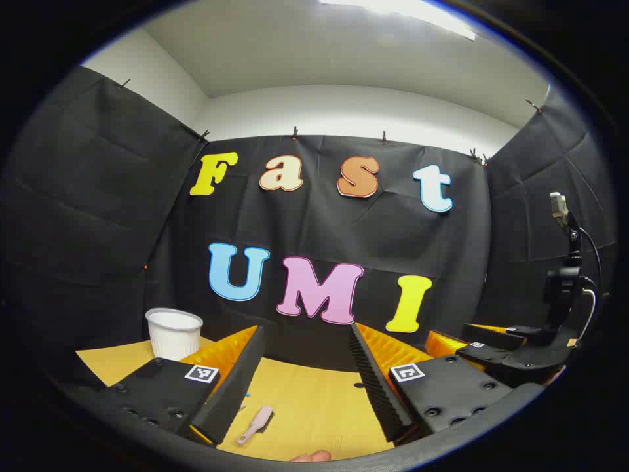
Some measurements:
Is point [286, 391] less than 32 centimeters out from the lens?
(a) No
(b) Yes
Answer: a
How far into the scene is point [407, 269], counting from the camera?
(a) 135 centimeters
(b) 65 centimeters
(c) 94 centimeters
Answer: c
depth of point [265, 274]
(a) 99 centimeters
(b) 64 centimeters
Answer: a
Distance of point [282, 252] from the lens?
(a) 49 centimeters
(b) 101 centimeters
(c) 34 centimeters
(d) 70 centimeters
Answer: b
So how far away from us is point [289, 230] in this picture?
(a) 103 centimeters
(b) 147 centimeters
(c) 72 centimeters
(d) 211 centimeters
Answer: a
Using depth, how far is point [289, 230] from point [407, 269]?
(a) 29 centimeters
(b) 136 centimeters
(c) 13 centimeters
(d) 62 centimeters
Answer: d
